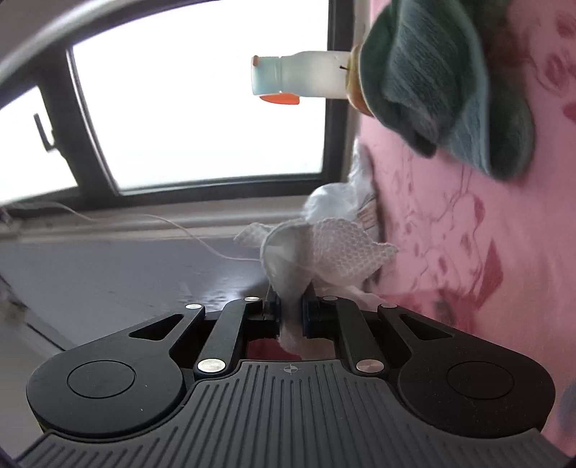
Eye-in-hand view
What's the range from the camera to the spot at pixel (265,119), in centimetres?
57.7 cm.
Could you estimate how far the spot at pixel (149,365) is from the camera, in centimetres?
5.3 cm.
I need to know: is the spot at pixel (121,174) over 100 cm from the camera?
No.
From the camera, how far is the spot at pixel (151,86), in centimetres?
48.7 cm.
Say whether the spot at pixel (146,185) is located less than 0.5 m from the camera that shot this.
No.
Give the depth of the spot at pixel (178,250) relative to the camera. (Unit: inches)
27.3 in.
